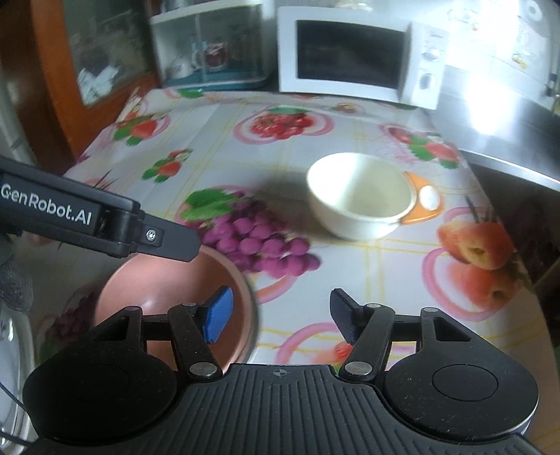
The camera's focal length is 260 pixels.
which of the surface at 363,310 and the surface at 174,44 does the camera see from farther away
The surface at 174,44.

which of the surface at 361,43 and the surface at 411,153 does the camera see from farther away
The surface at 361,43.

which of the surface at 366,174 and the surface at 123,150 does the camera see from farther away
The surface at 123,150.

